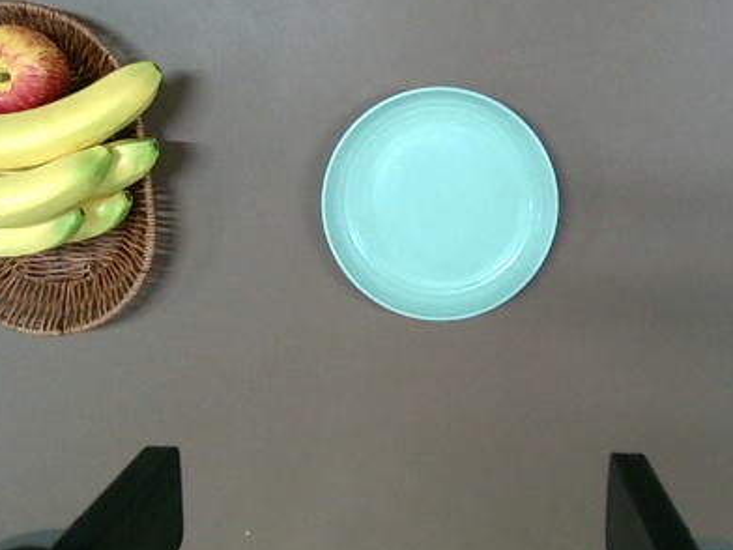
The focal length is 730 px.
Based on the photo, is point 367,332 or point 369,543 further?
point 369,543

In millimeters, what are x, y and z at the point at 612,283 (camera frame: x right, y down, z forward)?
(218, 8, 627)

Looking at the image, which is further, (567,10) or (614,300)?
(614,300)

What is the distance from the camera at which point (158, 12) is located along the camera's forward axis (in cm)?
61.1

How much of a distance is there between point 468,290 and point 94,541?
0.527m

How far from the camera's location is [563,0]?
57.1cm

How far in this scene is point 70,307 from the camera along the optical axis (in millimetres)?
668

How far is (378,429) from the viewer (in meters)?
0.687

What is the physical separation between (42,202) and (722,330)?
57.3 cm

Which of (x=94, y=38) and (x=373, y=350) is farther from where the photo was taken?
(x=373, y=350)

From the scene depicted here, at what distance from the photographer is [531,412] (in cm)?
66.6

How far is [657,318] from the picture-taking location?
2.067ft

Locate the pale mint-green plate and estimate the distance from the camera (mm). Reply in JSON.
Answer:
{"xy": [440, 206], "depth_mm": 624}

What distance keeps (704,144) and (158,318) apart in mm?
507

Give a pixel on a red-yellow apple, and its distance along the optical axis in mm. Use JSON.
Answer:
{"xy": [12, 68], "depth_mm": 564}

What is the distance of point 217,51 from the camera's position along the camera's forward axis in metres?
0.614

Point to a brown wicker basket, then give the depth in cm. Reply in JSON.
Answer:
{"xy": [55, 290], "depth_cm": 67.4}

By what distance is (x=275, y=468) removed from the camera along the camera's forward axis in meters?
0.709

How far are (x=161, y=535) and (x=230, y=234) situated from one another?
519mm

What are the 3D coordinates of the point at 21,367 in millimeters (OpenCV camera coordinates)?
(-316, 84, 710)
